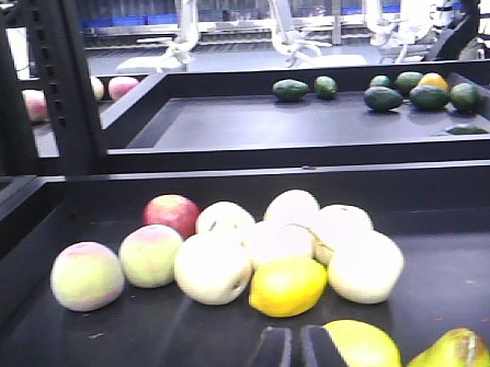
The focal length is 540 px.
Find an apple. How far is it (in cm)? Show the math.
Pixel: (88, 279)
Edges: (77, 243), (94, 309)
Span in pixels = √((94 − 77)² + (309 − 243)²) = 68 px
Actual span ≈ 7.8 cm
Distance = focal length × actual span / span in pixels = 540 × 7.8 / 68 = 61.9 cm
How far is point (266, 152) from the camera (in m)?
0.912
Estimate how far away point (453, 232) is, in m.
0.764
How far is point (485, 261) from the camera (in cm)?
69.1
